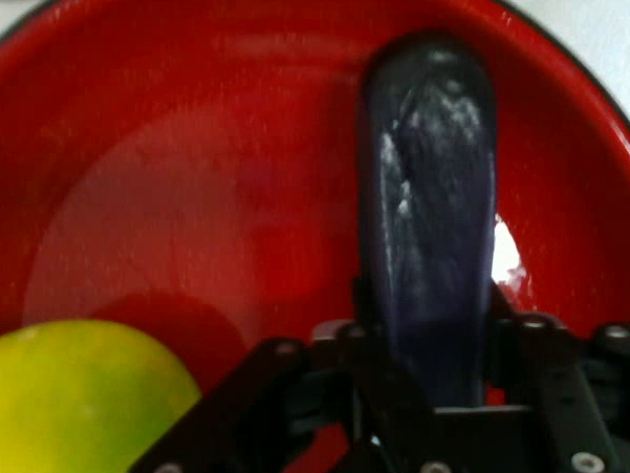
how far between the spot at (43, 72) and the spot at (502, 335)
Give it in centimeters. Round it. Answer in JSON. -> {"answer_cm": 15}
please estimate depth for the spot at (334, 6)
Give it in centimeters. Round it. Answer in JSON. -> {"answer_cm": 19}
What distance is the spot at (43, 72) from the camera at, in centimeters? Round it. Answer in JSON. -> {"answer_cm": 19}
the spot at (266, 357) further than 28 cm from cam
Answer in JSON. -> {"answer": false}
